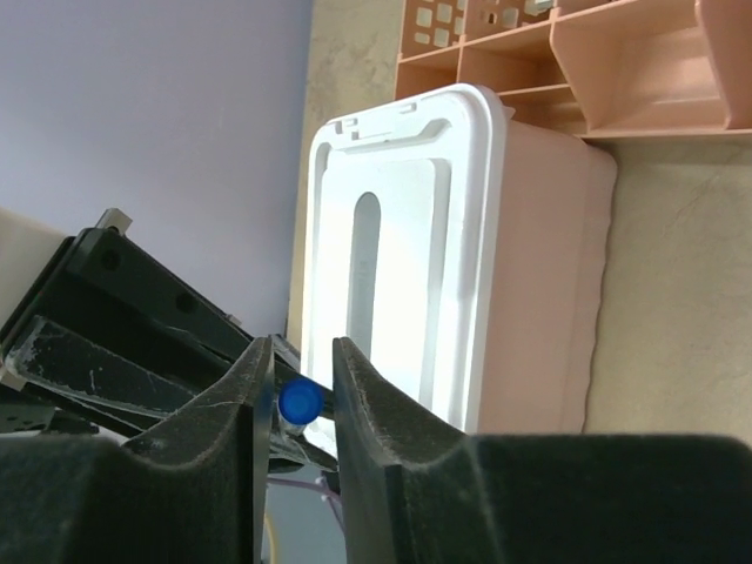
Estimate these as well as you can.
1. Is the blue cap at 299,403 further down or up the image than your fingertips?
down
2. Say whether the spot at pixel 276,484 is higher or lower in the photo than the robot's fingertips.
lower
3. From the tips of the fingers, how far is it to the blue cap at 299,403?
1.8 cm
